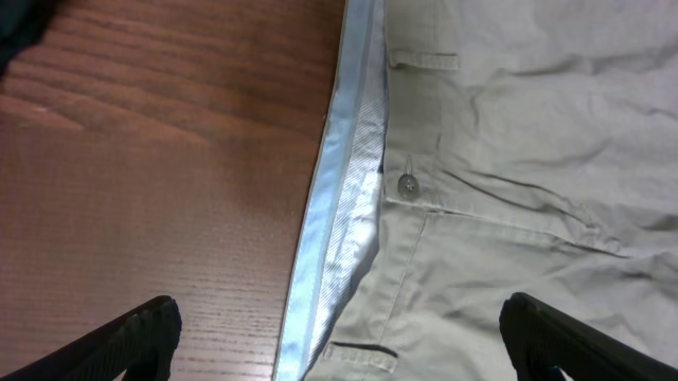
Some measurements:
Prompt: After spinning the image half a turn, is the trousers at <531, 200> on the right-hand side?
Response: no

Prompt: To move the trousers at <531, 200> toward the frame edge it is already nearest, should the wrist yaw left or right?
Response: left

